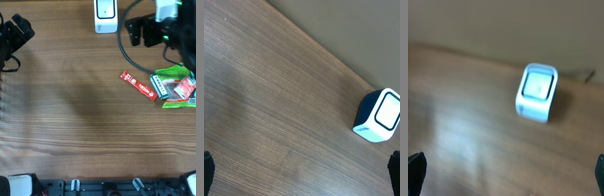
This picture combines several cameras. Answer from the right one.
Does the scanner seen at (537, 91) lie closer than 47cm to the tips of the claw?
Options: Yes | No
Yes
